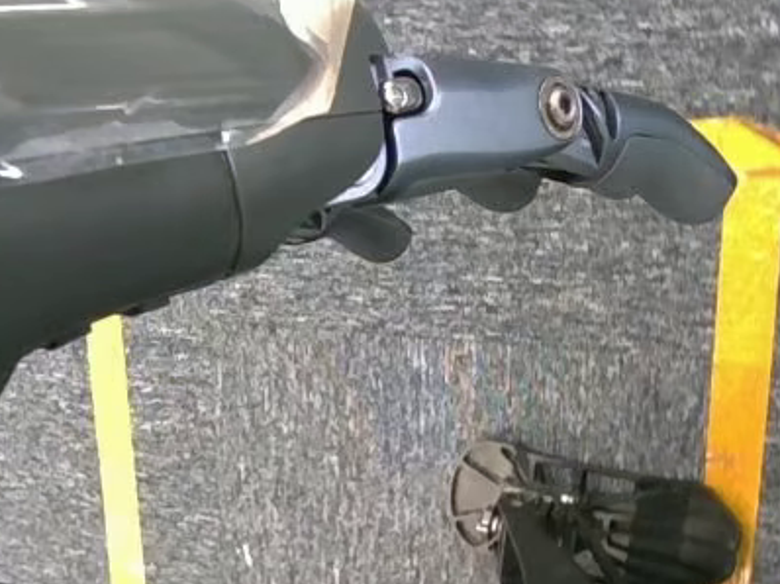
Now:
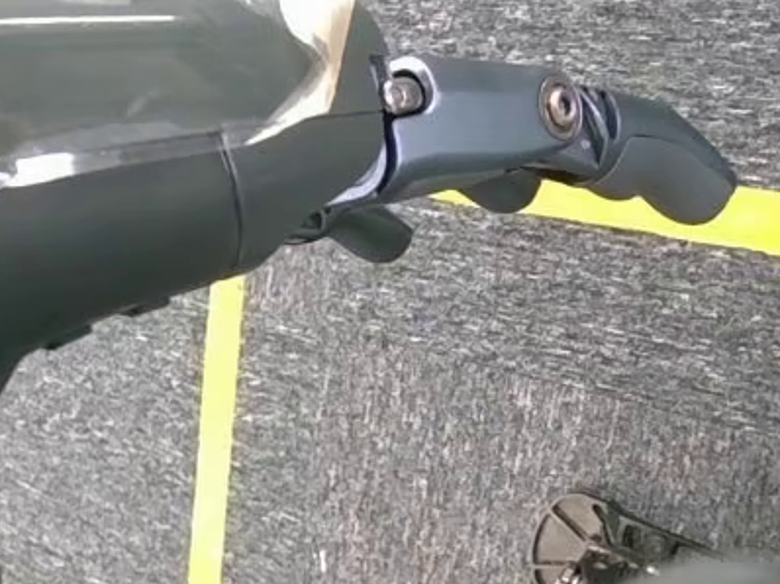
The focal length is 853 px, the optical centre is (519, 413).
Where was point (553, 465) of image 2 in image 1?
[457, 418]
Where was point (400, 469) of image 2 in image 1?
[309, 449]
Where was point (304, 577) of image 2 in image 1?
[232, 574]
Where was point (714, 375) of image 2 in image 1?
[594, 305]
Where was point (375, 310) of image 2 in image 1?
[256, 297]
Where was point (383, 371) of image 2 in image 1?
[275, 356]
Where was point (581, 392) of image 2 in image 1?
[472, 344]
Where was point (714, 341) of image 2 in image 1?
[589, 274]
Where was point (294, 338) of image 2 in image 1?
[180, 338]
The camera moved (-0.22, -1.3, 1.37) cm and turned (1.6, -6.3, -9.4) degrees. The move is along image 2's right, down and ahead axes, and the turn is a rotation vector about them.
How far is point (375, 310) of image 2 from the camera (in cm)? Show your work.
Same point in image 1: (256, 297)
Lens distortion: small
Corrected for the turn = (256, 297) rotated by (-1.6, 6.3, 9.4) degrees = (376, 291)
Shift in y = 291 - 310 = -19 px
Pixels from centre = 291 - 413 = -122 px
Depth = (focal length · move down - pixels from centre · move ahead) / shift = (853 · (-1.3) - (-122) · 1.37) / (-19) = (-1108.9 - (-167.14)) / (-19) = -941.76 / (-19) = 49.6 cm
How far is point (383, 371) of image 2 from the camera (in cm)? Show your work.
Same point in image 1: (275, 356)
Lens distortion: small
Corrected for the turn = (275, 356) rotated by (-1.6, 6.3, 9.4) degrees = (384, 350)
Shift in y = 350 - 371 = -21 px
Pixels from centre = 350 - 413 = -63 px
Depth = (focal length · move down - pixels from centre · move ahead) / shift = (853 · (-1.3) - (-63) · 1.37) / (-21) = (-1108.9 - (-86.31)) / (-21) = -1022.59 / (-21) = 48.7 cm
